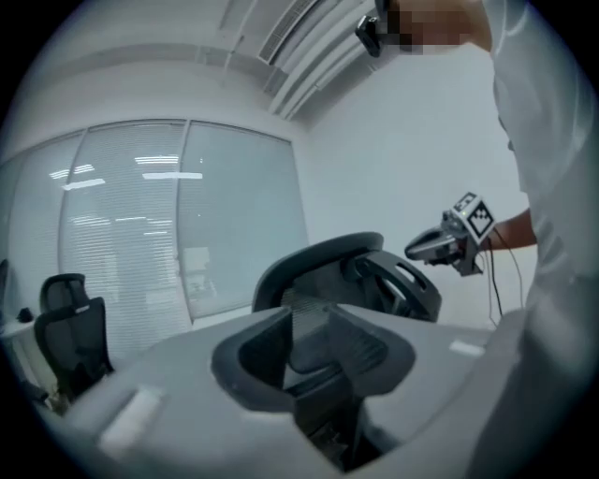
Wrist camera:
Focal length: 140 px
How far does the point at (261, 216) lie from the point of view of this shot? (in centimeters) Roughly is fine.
About 116 centimeters.
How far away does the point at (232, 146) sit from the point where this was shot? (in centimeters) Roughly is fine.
About 106 centimeters.
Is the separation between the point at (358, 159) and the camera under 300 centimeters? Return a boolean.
True
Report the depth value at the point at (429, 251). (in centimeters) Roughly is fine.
About 23 centimeters.
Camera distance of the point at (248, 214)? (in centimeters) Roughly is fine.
About 109 centimeters.
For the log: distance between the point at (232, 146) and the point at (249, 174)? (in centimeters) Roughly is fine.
About 32 centimeters.
